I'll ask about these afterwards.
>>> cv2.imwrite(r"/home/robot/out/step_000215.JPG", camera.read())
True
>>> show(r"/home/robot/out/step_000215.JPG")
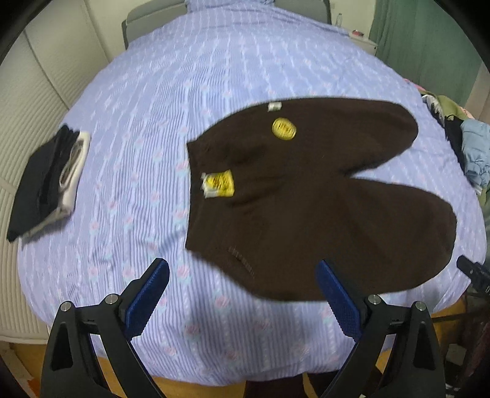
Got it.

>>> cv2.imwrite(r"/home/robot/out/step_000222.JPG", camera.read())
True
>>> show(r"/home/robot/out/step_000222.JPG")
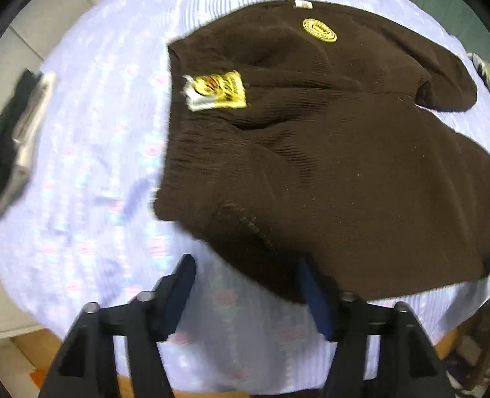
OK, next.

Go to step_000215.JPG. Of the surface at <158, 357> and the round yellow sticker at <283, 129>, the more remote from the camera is the round yellow sticker at <283, 129>.
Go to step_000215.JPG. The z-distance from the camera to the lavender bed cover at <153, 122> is 14 inches.
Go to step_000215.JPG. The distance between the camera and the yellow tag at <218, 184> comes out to 10 inches.
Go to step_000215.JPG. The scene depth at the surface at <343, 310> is 3 inches.
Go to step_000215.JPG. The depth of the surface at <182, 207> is 11 inches.
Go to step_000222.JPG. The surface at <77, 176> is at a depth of 7 inches.
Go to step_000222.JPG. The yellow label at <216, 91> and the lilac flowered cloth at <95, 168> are 6 inches apart.
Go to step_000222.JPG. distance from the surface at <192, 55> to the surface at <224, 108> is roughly 3 inches
